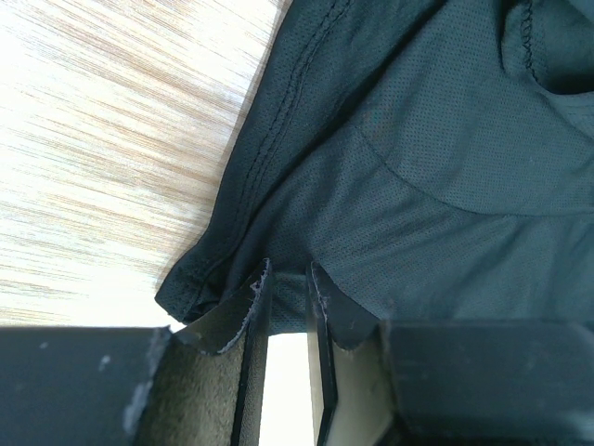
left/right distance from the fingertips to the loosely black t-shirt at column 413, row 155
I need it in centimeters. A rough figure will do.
right 5
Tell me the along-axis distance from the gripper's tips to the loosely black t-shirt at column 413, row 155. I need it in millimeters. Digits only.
36
